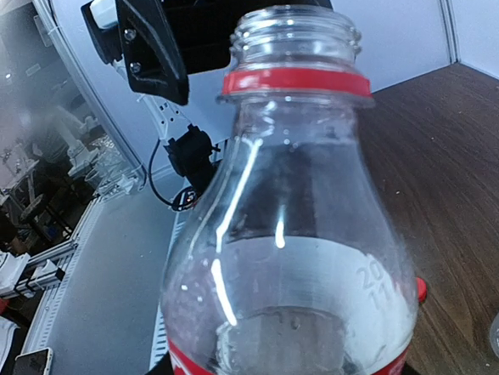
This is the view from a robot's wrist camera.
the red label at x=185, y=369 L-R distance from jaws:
Left 0.022 m
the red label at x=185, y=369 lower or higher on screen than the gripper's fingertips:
Lower
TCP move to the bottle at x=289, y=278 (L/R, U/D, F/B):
Right 0.001 m, then up 0.045 m, then back 0.020 m
